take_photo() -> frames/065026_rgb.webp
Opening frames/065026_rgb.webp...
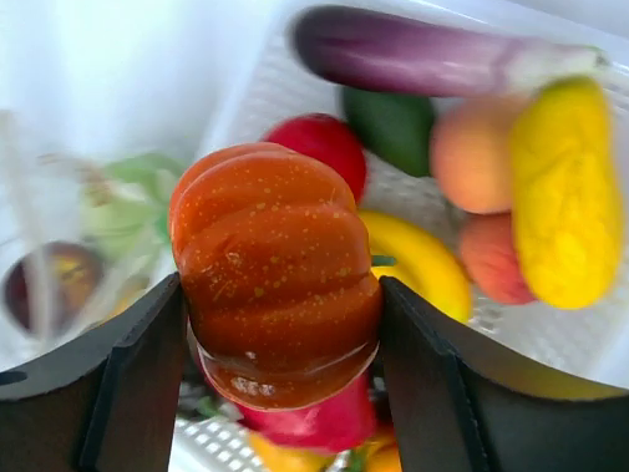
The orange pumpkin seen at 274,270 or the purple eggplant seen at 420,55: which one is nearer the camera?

the orange pumpkin

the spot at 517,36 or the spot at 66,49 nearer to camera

the spot at 517,36

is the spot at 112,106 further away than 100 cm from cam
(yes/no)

no

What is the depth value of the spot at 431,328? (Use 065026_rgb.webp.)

10.1 cm

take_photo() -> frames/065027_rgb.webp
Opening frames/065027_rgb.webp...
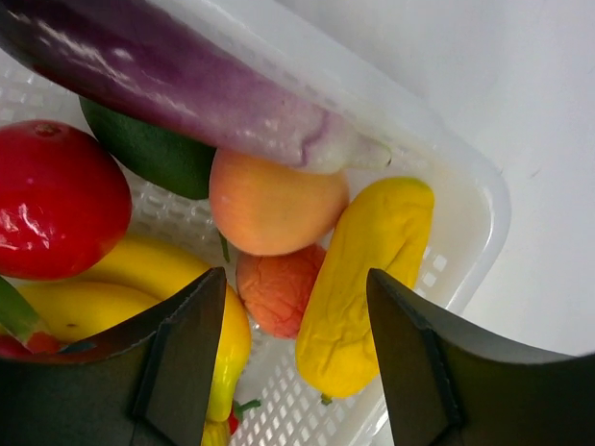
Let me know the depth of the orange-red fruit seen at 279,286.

21.1 cm

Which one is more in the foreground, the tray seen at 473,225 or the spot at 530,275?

the tray seen at 473,225

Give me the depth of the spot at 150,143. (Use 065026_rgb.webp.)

45.1 cm

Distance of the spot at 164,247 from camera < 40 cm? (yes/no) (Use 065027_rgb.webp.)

yes

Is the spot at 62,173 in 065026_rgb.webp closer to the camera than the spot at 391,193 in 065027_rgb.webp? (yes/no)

no

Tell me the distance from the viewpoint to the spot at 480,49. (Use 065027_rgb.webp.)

25.5 cm

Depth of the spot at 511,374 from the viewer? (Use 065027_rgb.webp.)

4.8 cm

